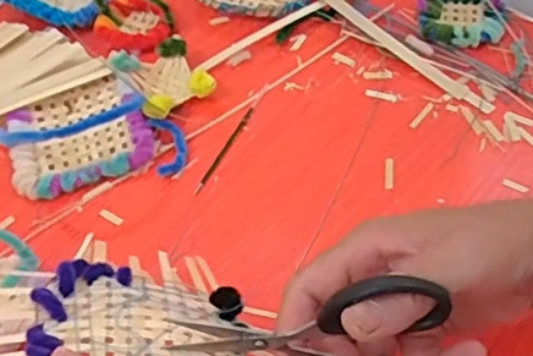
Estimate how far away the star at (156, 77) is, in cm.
48.8
